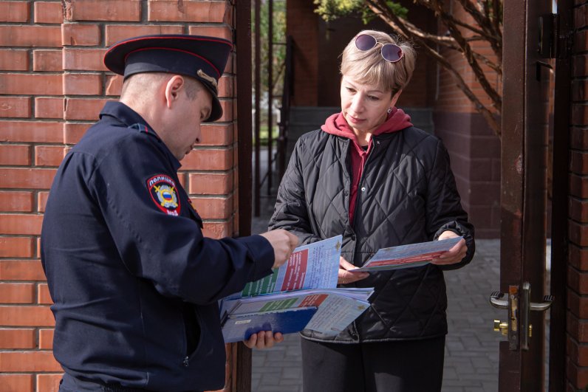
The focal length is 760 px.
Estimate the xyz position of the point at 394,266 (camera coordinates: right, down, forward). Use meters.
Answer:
(0.31, 0.22, 2.34)

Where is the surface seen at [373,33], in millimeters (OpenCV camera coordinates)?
(275, -563, 2639)

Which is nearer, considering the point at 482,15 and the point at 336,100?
the point at 482,15

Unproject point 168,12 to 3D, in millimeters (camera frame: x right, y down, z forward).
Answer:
(-441, -648, 2680)

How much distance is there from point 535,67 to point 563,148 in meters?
0.49

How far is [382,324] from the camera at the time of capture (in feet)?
8.32

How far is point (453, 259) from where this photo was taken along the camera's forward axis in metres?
2.50

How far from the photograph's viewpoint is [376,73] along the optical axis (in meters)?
2.57

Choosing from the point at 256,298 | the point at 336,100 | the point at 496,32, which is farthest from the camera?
the point at 336,100

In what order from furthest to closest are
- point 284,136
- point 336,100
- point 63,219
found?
point 336,100 → point 284,136 → point 63,219

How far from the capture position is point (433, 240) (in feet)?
8.68

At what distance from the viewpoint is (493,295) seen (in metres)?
2.53

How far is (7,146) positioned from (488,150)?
7.41 meters

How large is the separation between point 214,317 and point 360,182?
925 mm

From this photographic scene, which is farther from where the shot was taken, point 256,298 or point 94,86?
point 94,86

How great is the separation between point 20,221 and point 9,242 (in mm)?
89

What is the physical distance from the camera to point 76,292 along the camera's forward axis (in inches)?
66.2

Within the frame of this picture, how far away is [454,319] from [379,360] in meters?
3.88

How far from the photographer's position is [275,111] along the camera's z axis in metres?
39.1

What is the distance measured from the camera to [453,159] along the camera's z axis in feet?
35.2

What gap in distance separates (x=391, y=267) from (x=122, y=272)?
0.96m

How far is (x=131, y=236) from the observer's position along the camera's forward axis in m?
1.60
